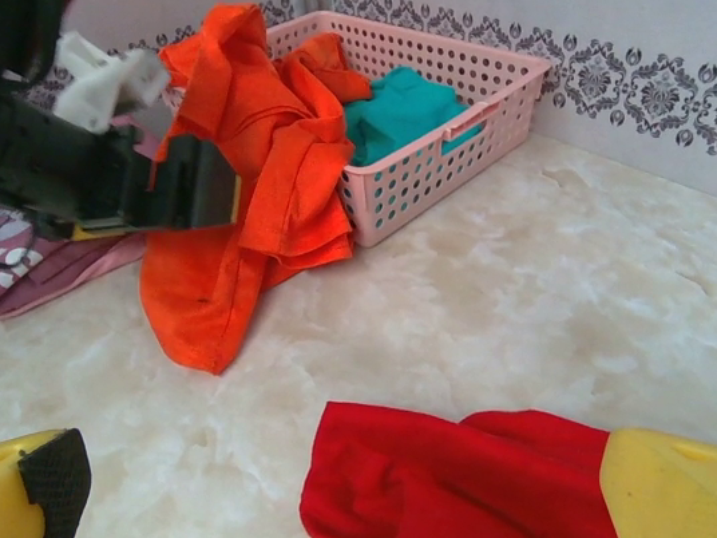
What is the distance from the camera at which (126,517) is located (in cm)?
28.2

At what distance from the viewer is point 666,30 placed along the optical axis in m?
0.419

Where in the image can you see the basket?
(503,79)

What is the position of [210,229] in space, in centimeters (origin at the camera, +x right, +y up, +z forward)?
(-10.7, 2.9, 37.7)

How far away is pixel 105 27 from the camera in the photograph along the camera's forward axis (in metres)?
0.554

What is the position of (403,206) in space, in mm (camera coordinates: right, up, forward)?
(37, 51, 435)

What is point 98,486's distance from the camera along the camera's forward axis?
0.973 ft

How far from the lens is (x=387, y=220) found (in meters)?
0.428

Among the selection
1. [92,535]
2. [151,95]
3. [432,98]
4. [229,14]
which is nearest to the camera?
[92,535]

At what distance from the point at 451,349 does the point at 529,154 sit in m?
0.263

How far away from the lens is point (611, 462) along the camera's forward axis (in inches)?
3.69

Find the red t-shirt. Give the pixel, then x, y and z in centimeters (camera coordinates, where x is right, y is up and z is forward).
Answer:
[476, 494], at (5.3, -10.2, 24.0)

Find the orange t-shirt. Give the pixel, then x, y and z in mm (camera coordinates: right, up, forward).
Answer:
(250,158), at (-84, 86, 404)

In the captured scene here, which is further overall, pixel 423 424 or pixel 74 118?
pixel 74 118

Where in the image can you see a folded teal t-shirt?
(403, 111)

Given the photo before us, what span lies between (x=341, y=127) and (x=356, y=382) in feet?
0.663

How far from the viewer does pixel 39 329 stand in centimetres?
39.4

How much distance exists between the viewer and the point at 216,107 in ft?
1.326

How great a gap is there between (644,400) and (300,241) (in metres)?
0.242

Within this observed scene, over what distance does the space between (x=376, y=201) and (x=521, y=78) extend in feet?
0.618

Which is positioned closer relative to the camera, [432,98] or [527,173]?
[527,173]
